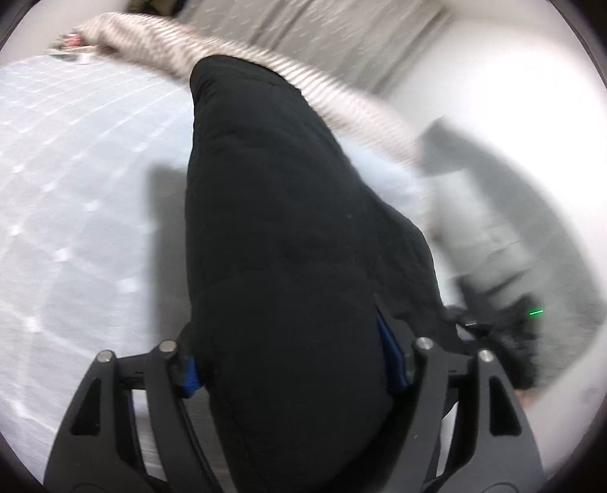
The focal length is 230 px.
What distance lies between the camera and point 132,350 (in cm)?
11.5

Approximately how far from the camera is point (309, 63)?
1.69 metres

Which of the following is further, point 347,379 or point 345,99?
point 345,99

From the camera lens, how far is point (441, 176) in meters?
0.98

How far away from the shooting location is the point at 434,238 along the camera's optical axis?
900 millimetres

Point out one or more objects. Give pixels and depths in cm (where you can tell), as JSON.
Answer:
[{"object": "grey curtain", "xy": [323, 35]}, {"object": "light blue quilted bed", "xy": [76, 197]}, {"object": "large black garment", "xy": [289, 234], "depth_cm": 9.6}, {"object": "beige striped blanket", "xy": [258, 56], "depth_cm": 54.3}]

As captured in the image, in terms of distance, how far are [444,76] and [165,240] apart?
2.37m

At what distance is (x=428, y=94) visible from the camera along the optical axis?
154.1 cm

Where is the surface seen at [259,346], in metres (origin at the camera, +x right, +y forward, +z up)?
(-0.012, 0.071, -0.035)

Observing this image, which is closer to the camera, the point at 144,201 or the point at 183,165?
the point at 144,201

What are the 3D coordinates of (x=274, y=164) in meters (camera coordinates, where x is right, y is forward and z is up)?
(-0.011, 0.114, 0.039)

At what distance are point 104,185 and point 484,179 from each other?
152.1 centimetres

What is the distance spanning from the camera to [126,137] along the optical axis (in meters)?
0.25

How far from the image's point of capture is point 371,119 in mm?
735

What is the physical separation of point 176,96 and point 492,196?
1.44 m

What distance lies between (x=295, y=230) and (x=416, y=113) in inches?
86.06

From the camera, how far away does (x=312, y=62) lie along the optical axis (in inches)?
66.23

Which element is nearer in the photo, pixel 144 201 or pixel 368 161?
pixel 144 201
